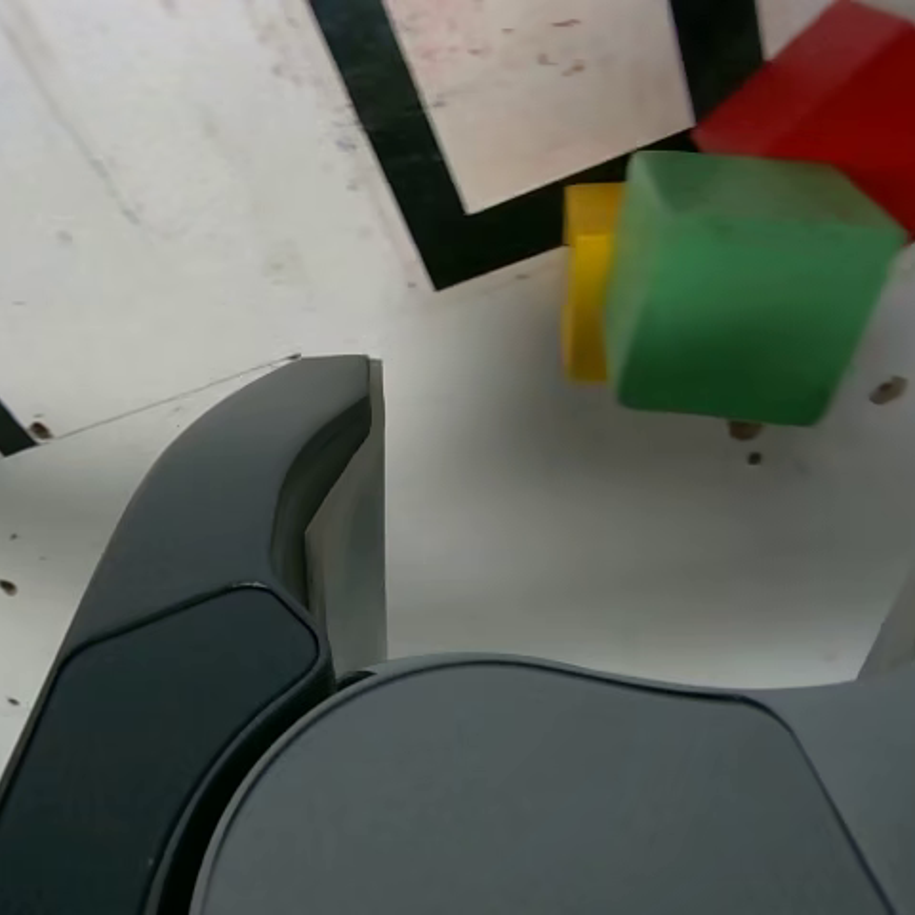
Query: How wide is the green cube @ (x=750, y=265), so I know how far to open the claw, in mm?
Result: 50 millimeters
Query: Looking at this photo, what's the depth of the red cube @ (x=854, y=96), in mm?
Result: 148 millimeters
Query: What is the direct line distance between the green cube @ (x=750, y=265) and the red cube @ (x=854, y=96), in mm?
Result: 53 millimeters
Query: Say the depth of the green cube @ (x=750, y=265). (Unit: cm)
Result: 12.9 centimeters
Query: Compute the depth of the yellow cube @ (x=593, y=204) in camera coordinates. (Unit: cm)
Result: 19.0 centimeters
